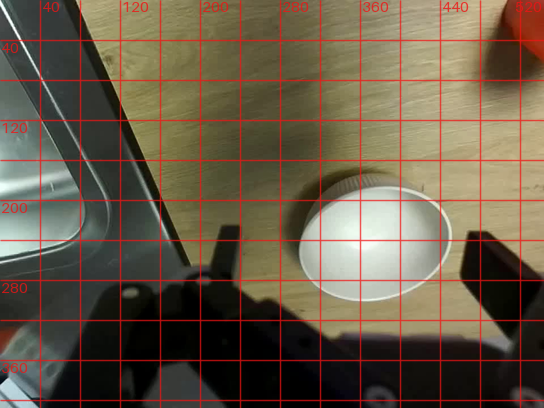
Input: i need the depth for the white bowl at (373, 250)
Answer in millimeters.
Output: 474mm.
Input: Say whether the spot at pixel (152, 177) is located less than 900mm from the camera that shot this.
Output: Yes.
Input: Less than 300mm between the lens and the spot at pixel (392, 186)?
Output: No.
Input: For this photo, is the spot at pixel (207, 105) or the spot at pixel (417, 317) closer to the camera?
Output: The spot at pixel (207, 105).
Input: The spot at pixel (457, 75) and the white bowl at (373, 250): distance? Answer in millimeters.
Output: 200mm.
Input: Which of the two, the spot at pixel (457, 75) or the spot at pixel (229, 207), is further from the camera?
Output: The spot at pixel (229, 207).
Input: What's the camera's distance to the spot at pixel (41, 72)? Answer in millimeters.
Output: 380mm.
